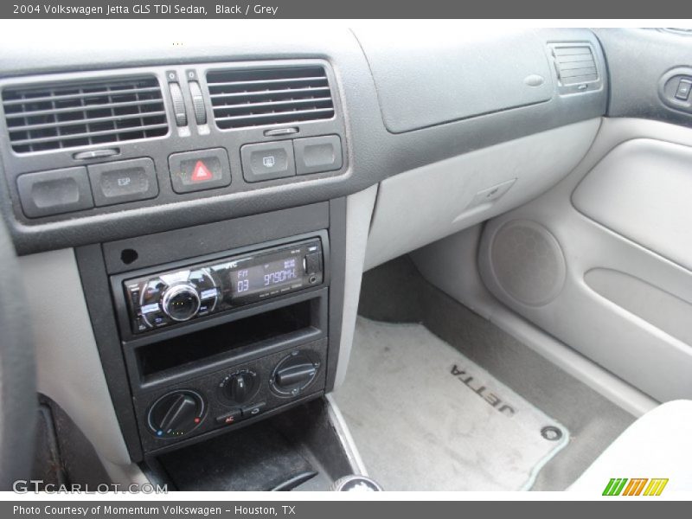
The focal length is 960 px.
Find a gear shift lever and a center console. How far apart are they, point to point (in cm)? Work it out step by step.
Gear shift lever: at (355, 484), depth ≈ 89.2 cm
Center console: at (216, 323), depth ≈ 87.1 cm
Difference across the image ≈ 19.6 cm
Depth difference = 89.2 − 87.1 = 2.1 cm
Total distance = √(difference across the image² + depth difference²) = √(19.6² + 2.1²) = 19.7 cm
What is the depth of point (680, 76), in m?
1.06
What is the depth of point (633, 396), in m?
1.20
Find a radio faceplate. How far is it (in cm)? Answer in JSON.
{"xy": [221, 284], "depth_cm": 85.1}
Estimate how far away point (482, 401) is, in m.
1.32
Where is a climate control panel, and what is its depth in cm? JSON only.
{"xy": [231, 396], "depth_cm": 93.6}
